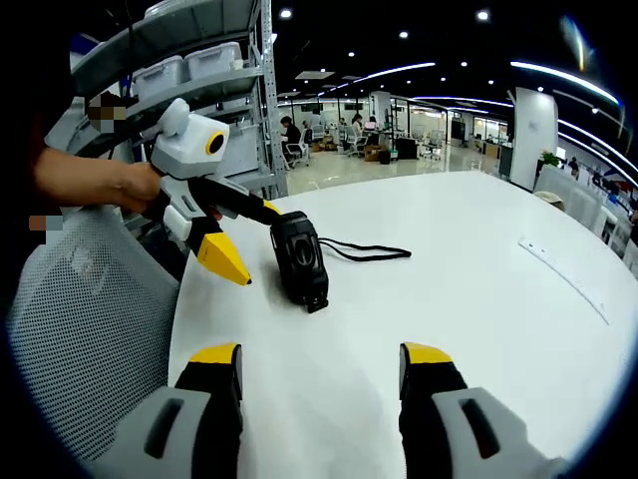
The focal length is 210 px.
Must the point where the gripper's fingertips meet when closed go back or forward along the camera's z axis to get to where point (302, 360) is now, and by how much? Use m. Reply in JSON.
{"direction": "forward", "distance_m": 0.045}

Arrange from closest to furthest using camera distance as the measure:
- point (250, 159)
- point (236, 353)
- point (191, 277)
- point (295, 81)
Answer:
point (236, 353) → point (191, 277) → point (250, 159) → point (295, 81)

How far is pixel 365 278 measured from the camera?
0.841 feet

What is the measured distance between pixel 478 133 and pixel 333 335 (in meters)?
7.12

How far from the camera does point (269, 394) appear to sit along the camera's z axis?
14.2 cm

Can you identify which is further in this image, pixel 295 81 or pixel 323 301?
pixel 295 81

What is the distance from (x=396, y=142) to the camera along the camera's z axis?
4.28 metres

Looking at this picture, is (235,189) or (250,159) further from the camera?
(250,159)

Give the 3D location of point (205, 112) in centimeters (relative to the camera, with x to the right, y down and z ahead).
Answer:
(-112.1, -129.8, 148.8)

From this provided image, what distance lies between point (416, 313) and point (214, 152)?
0.28 metres

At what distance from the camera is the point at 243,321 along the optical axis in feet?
0.69

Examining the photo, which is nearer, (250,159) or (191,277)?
(191,277)

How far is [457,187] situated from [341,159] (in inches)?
180.01

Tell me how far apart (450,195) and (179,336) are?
0.65 metres

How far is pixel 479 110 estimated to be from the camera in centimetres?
406.6

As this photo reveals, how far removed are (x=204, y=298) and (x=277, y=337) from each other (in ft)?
0.41

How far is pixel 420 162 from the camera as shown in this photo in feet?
13.82

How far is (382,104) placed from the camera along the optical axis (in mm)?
5010

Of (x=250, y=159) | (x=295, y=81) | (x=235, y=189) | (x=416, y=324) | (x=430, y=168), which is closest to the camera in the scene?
(x=416, y=324)

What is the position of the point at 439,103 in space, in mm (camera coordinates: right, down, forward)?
(3618, -4483, 4673)

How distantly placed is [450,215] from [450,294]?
244mm

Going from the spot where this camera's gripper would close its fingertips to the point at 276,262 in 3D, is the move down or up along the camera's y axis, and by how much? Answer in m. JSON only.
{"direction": "up", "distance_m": 0.040}

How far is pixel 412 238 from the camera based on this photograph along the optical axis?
32.5 centimetres

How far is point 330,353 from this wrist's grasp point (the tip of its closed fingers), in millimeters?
61

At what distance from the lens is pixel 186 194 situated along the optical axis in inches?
6.37

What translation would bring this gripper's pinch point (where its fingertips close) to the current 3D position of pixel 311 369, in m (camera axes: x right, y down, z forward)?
(-0.014, 0.045, 0.037)

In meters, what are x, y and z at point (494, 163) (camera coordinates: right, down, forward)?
(4.530, -2.220, 3.831)
